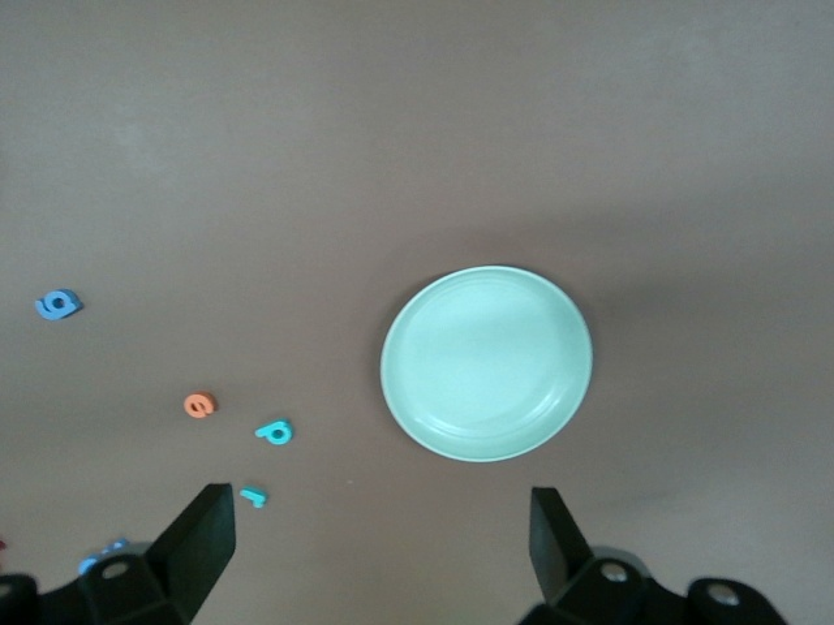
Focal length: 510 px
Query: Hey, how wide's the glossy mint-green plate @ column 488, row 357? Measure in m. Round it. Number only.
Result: 0.20
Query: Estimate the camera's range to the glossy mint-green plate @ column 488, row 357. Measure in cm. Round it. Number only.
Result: 49
